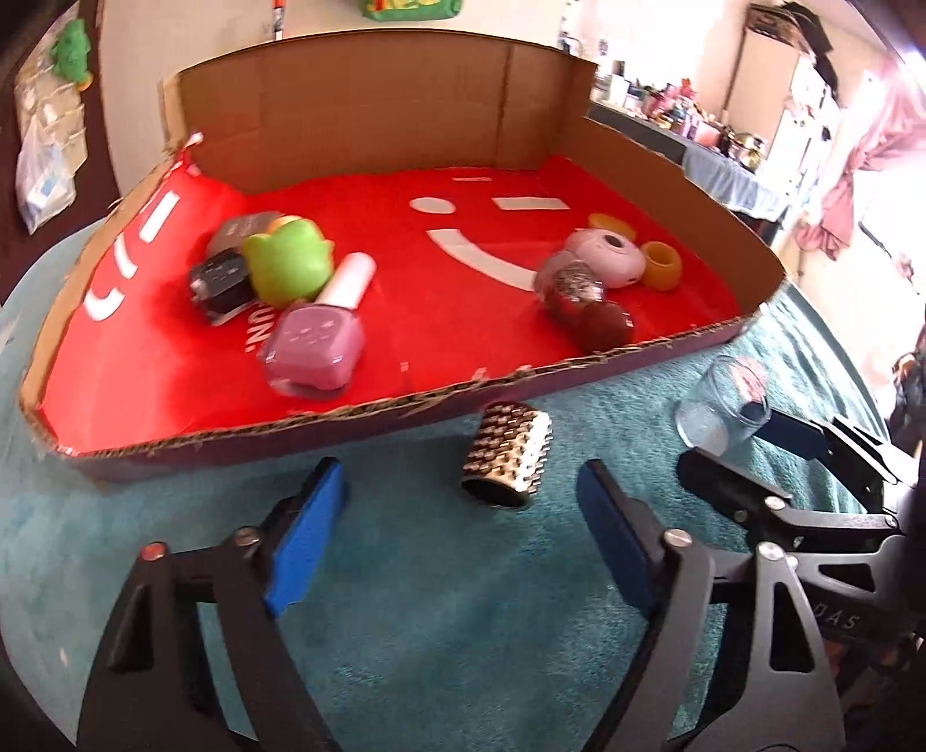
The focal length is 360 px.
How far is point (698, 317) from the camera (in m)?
0.193
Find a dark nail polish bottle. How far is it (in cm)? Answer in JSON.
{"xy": [223, 284], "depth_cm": 14.1}
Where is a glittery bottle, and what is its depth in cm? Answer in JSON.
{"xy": [579, 295], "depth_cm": 15.8}
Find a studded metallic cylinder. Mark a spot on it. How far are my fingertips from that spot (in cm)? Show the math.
Where the fingertips would meet: pixel (459, 463), depth ≈ 13.1 cm
Studded metallic cylinder: pixel (508, 456), depth ≈ 10.6 cm
Ahead = object depth - fingertip depth = 10.6 - 13.1 = -2.5 cm
Right of the fingertips ≈ 1.5 cm
Down from the fingertips ≈ -0.8 cm
Straight-line distance = sqrt(ahead^2 + right^2 + down^2) = sqrt((-2.5)^2 + 1.5^2 + (-0.8)^2) = 3.0 cm
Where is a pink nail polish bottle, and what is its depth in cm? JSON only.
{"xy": [315, 343], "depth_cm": 12.3}
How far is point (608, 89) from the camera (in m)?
1.049
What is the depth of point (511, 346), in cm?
16.1
